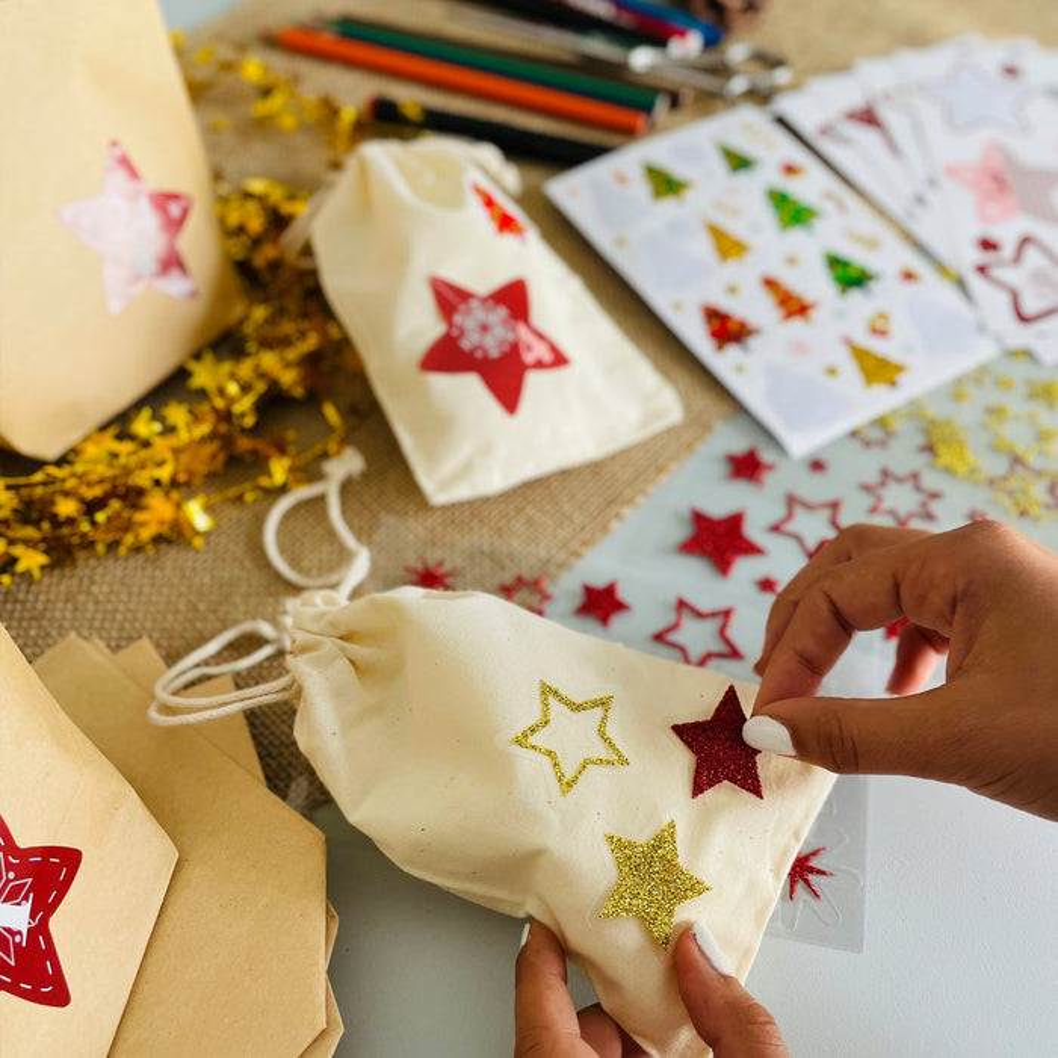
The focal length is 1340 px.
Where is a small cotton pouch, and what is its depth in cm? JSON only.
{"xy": [473, 324], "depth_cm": 43.3}
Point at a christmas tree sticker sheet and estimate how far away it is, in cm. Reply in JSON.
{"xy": [773, 274], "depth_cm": 49.5}
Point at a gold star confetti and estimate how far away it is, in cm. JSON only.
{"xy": [650, 881], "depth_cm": 33.9}
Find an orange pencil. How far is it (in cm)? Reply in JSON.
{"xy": [461, 80], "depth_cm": 54.2}
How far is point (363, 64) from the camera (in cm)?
54.5
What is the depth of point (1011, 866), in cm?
38.0
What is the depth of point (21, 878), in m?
0.32
